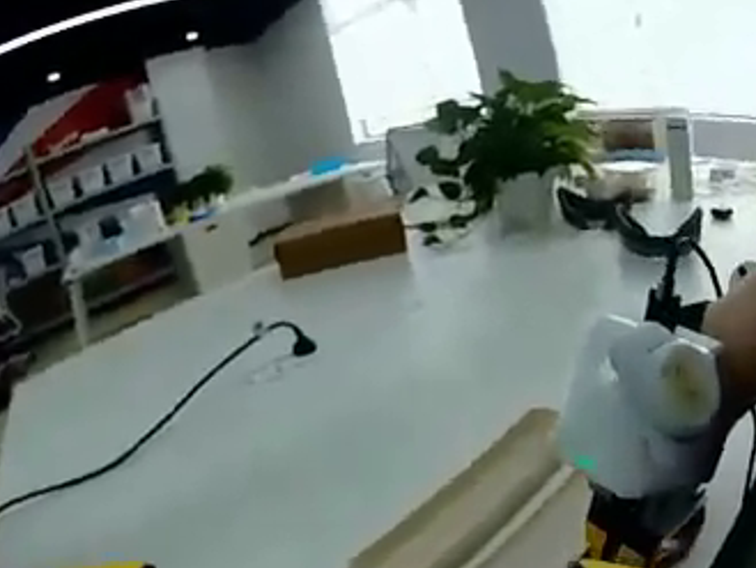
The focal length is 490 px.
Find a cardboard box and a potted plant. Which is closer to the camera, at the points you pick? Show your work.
Cardboard box: at (366, 235), depth ≈ 108.4 cm
Potted plant: at (520, 134), depth ≈ 96.4 cm
Comparison: 96.4 < 108.4
Closer: potted plant
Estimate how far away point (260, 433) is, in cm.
56.1
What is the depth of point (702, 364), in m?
0.157
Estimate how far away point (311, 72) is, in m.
4.622
